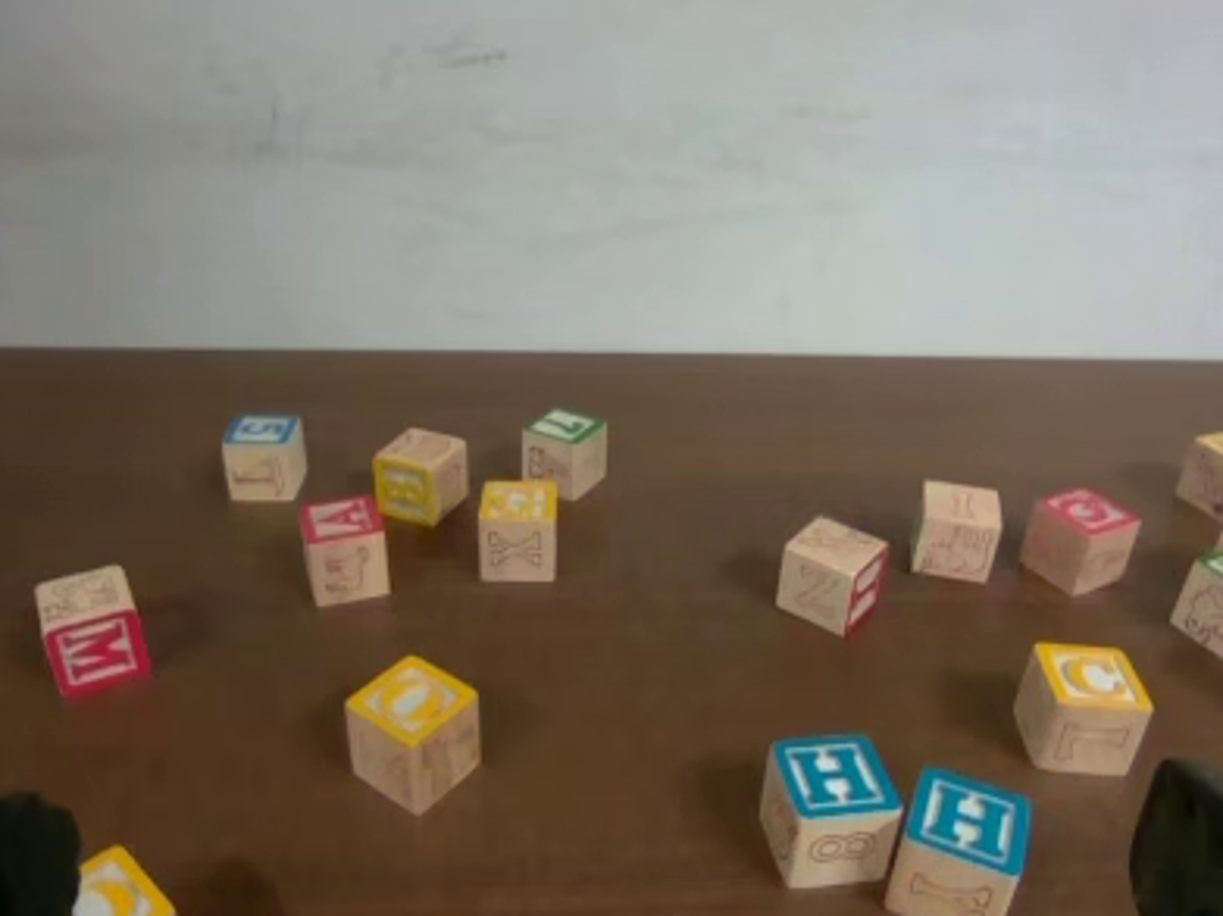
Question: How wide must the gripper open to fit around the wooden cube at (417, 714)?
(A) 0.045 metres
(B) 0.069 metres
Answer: A

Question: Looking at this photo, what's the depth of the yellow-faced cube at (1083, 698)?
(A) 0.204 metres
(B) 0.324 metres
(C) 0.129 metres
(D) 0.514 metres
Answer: B

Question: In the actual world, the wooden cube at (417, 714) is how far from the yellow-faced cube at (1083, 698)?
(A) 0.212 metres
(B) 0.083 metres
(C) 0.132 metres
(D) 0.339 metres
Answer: A

